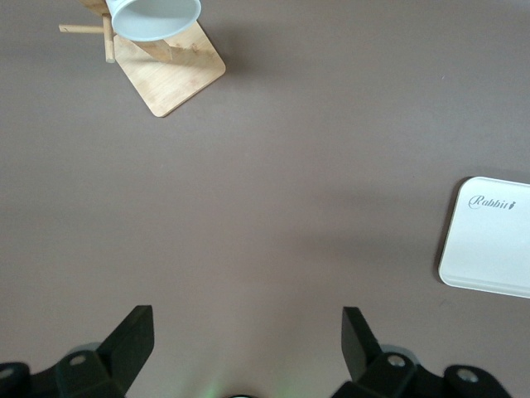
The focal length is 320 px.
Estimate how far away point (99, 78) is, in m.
0.593
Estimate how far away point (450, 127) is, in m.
0.591
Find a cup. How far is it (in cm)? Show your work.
Position in the image: (138, 20)
Opposite edges: (112, 20), (195, 20)
Apparent size = 195 − 112 = 83 px
Physical size ≈ 8.1 cm
Distance from the camera = focal length × physical size ÷ apparent size = 320 × 8.1 ÷ 83 = 31.2 cm
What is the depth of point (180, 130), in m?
0.606
